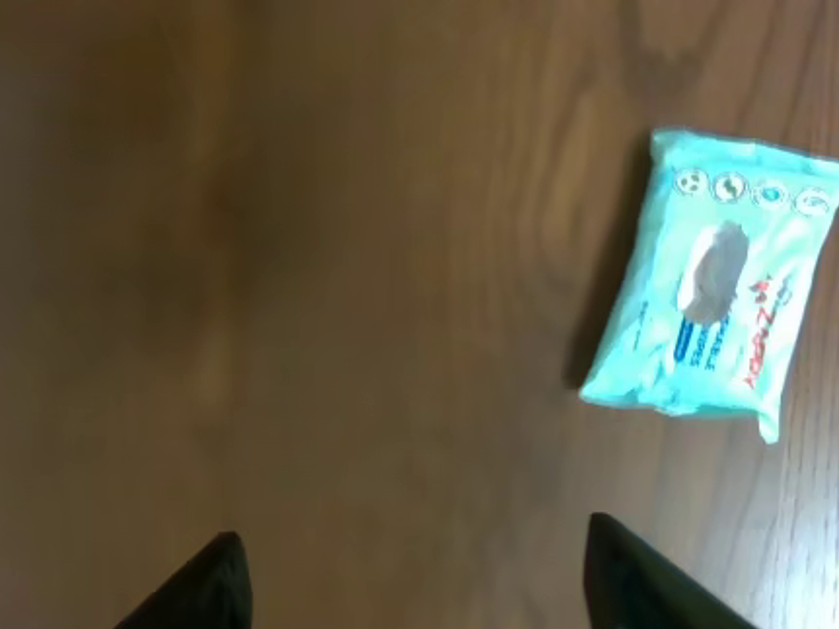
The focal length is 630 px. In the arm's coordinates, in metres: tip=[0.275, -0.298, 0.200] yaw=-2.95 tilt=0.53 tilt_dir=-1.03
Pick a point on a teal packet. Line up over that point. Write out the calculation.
Teal packet: pixel (744, 195)
Going straight down, the gripper lands at: (487, 448)
Error right in the picture: about 0.111 m
Error up in the picture: about 0.112 m
Picture right, in the arm's axes = (cos(yaw), sin(yaw)) = (cos(-2.95), sin(-2.95)) = (-0.982, -0.190)
Picture up, in the arm's axes = (-sin(yaw), cos(yaw)) = (0.190, -0.982)
Move = error right * picture right + error up * picture up = 0.111 * (-0.982, -0.190) + 0.112 * (0.190, -0.982) = (-0.088, -0.131) m
New position = tip + move = (0.275, -0.298) + (-0.088, -0.131) = (0.187, -0.429) m
Length of the move = sqrt((-0.088)^2 + (-0.131)^2) = 0.158 m
Lined up to begin with (within 0.02 m)? 0.158 >= 0.02, so no
